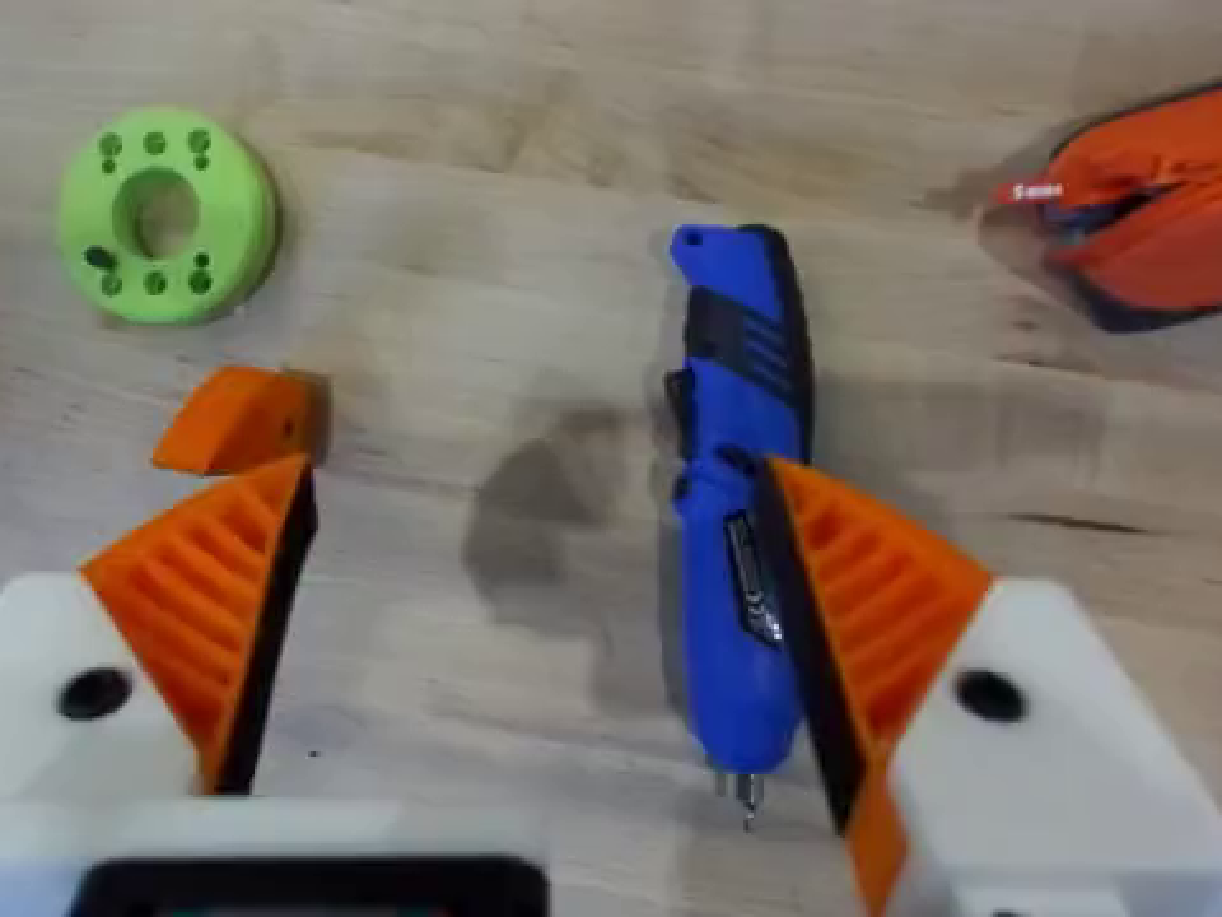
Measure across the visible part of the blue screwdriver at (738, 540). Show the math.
Real size ≈ 21.4 cm
Edges: (738, 227), (738, 801)
Apparent size = 801 − 227 = 574 px
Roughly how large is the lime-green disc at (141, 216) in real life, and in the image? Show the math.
Real size ≈ 8.9 cm
Edges: (59, 216), (276, 216)
Apparent size = 276 − 59 = 217 px
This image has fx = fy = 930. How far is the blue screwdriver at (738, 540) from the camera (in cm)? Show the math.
Depth = focal length × real size ÷ apparent size = 930 × 21.4 ÷ 574 = 34.7 cm
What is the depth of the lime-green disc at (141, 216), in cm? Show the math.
Depth = focal length × real size ÷ apparent size = 930 × 8.9 ÷ 217 = 38.1 cm
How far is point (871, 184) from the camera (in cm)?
37.1
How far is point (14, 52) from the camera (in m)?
0.406
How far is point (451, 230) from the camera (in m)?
0.387
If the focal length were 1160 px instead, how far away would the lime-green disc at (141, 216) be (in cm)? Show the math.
Depth = focal length × real size ÷ apparent size = 1160 × 8.9 ÷ 217 = 47.6 cm
